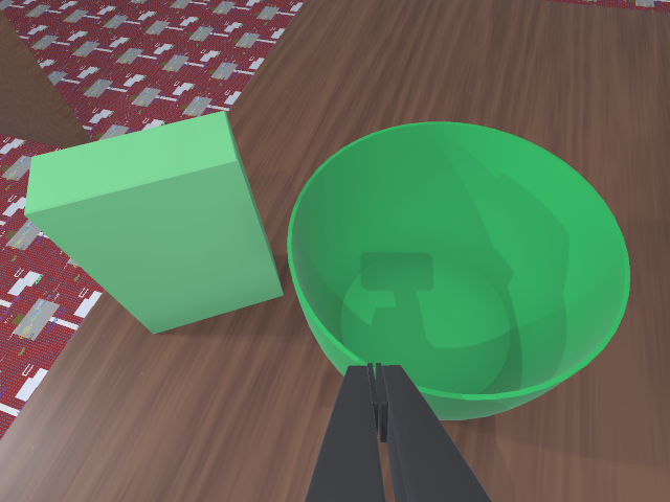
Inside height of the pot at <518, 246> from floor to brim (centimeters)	11.6 centimeters
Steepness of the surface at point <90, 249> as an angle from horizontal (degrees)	90°
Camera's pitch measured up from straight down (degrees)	33°
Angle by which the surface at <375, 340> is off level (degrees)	0°
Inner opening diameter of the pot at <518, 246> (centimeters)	17.0 centimeters
